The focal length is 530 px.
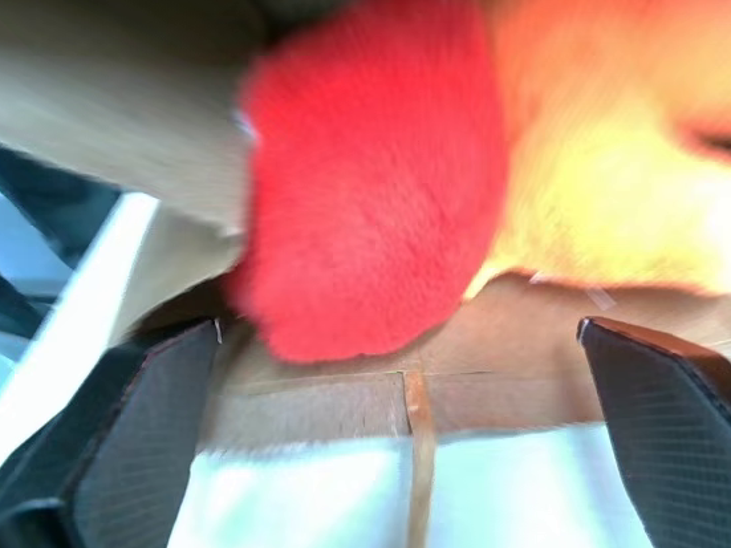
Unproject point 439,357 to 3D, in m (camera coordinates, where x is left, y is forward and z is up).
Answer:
(-0.017, 0.120, -0.019)

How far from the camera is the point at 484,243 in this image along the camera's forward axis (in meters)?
0.100

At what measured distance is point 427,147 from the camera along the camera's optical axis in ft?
0.293

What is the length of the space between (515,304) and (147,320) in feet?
0.279

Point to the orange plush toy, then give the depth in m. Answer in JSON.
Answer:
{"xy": [613, 170], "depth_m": 0.103}

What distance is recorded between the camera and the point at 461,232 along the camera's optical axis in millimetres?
95

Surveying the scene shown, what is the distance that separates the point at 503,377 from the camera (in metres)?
0.116

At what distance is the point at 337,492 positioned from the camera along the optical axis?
0.377ft

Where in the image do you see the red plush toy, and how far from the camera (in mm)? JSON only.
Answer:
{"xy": [369, 191], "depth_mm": 88}

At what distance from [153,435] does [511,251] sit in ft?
0.253

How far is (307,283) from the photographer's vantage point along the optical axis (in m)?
0.092

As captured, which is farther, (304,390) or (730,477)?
(304,390)

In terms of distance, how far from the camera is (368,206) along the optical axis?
0.089 m

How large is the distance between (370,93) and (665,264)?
7.0 centimetres

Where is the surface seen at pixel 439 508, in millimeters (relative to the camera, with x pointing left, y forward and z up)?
(-16, 110, -50)

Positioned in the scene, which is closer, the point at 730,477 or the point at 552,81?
the point at 730,477

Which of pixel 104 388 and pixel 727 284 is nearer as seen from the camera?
pixel 104 388

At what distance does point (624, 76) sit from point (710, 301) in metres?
0.054

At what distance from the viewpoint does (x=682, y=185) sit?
0.102 meters
